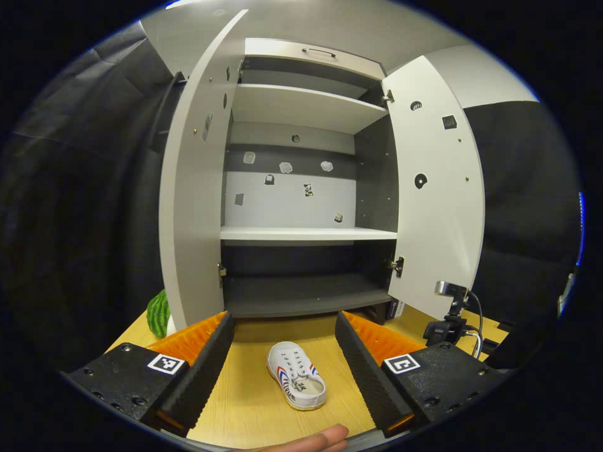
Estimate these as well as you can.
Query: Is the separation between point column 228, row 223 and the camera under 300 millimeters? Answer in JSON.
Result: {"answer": false}
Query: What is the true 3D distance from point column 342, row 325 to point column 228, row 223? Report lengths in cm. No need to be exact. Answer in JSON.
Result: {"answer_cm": 59}
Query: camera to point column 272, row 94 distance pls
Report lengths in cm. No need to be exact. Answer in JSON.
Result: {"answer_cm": 44}
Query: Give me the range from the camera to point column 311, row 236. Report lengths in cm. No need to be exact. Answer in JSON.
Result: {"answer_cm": 43}
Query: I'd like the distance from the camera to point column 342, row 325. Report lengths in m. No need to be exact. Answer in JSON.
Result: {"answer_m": 0.13}
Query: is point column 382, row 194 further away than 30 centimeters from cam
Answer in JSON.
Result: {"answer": true}
